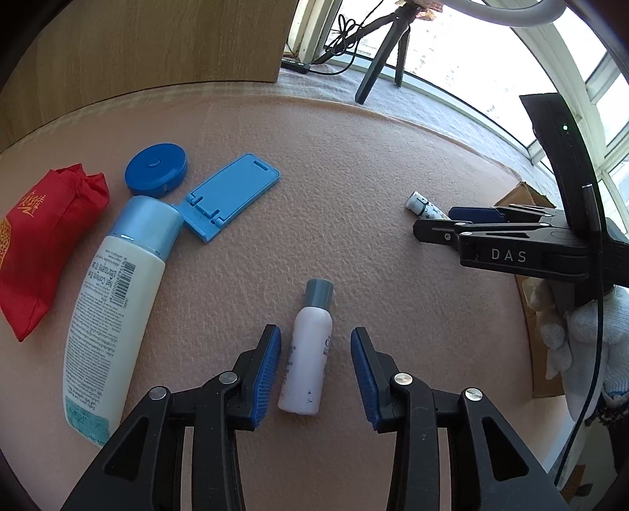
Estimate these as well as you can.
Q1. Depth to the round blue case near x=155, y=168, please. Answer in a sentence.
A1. It's about 13.3 centimeters away.

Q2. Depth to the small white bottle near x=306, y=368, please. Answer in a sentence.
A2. It's about 11.0 centimeters away.

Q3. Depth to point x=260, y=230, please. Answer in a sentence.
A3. It's about 15.1 centimeters away.

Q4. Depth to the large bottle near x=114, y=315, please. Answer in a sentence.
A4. It's about 8.3 centimeters away.

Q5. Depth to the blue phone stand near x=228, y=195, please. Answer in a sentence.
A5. It's about 14.9 centimeters away.

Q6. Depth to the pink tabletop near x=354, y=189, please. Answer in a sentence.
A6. It's about 18.9 centimeters away.

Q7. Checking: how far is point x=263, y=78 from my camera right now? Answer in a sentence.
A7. The depth is 23.1 centimeters.

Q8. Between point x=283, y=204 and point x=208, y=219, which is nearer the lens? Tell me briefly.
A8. Point x=208, y=219, I think.

